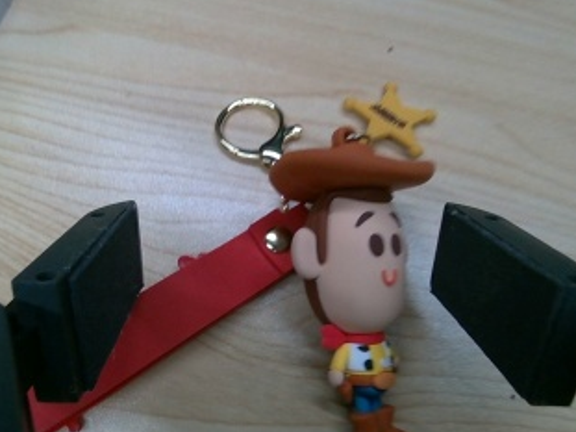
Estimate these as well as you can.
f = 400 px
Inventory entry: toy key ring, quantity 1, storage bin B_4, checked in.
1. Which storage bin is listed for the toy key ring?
B_4
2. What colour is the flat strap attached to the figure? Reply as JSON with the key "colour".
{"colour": "red"}
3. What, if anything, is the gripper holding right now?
Nothing; its jaws are open
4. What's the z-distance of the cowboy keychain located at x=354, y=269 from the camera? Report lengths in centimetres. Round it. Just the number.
9
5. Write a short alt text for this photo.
Cowboy figure keychain lying on a table
